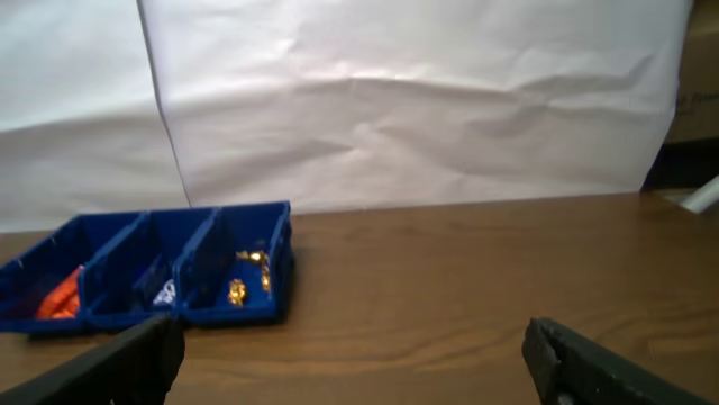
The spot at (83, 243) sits 0.503 m from the camera.
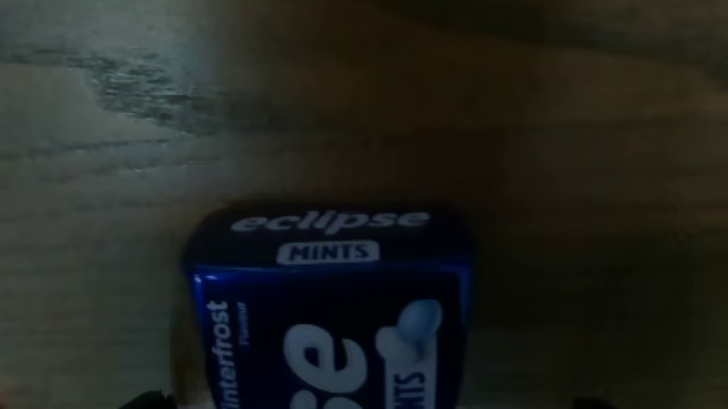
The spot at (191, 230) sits 0.092 m from the camera.
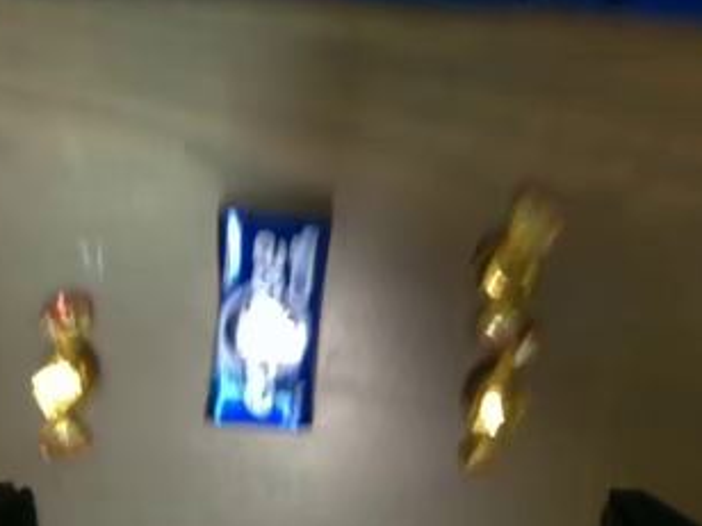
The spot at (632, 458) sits 0.295 m from the camera.
